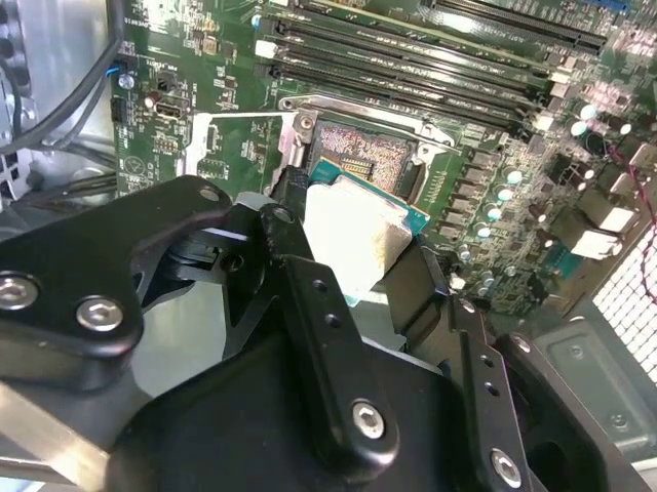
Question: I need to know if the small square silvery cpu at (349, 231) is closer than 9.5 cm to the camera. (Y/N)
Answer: N

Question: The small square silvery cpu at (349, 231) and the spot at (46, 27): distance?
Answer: The 3D distance between the small square silvery cpu at (349, 231) and the spot at (46, 27) comes to 20.9 cm.

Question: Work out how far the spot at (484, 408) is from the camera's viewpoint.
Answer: The spot at (484, 408) lies at roughly 7.7 cm from the camera.

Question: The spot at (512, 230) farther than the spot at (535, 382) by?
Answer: From the viewpoint, the spot at (512, 230) is farther than the spot at (535, 382) by approximately 16.9 cm.

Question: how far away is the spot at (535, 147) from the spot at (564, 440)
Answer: Measured in 3D, the distance from the spot at (564, 440) to the spot at (535, 147) is 18.9 cm.

